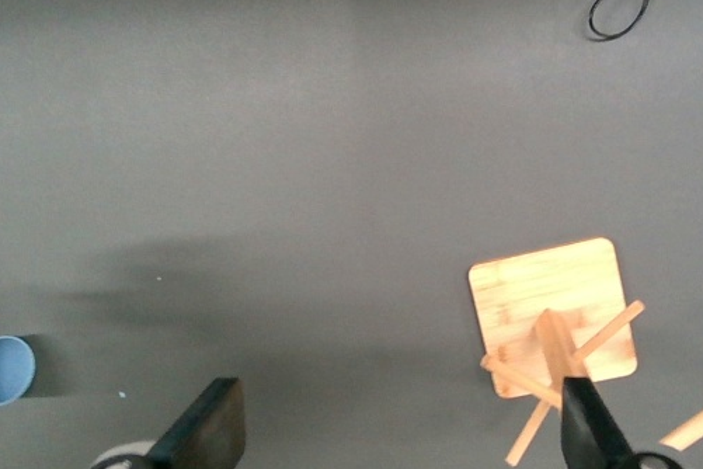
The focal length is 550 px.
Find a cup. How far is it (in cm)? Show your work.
Location: (4, 360)
Endpoints: (5, 336), (5, 403)
Apparent size = 403 − 336 = 67 px
True size ≈ 8.1 cm
Depth = focal length × true size / apparent size = 550 × 8.1 / 67 = 66.5 cm
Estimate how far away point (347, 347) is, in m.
0.643
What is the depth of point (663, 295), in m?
0.608
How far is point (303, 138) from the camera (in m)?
0.614
